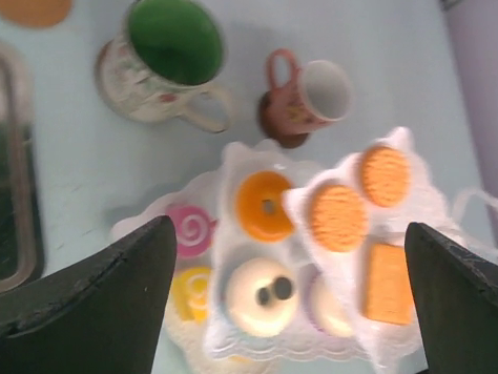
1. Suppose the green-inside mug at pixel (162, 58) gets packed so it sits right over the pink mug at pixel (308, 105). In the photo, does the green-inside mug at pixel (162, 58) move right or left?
right
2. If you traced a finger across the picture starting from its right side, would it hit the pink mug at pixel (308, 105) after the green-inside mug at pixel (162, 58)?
no
